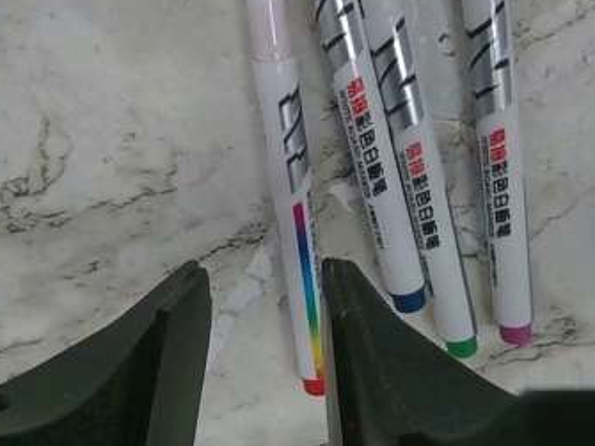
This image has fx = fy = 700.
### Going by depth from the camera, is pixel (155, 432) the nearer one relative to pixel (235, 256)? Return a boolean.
True

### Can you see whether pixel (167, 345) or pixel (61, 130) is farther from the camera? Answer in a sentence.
Pixel (61, 130) is further away.

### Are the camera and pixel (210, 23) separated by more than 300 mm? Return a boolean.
False

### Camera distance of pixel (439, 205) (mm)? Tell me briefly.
171 mm or so.

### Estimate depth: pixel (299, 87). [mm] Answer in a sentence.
It's 162 mm away.

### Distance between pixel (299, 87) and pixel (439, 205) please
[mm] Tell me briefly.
45 mm or so.

